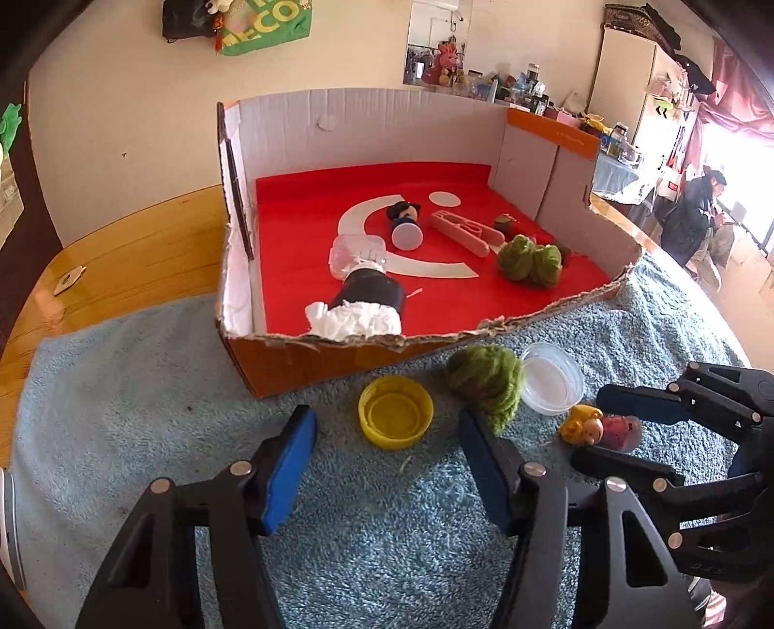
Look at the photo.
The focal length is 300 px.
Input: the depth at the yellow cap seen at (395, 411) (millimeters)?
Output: It's roughly 124 mm from the lens.
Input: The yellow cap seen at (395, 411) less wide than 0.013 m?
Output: nope
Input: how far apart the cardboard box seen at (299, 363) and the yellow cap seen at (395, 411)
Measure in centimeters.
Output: roughly 4.6 cm
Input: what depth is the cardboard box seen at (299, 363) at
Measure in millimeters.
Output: It's about 104 mm away.
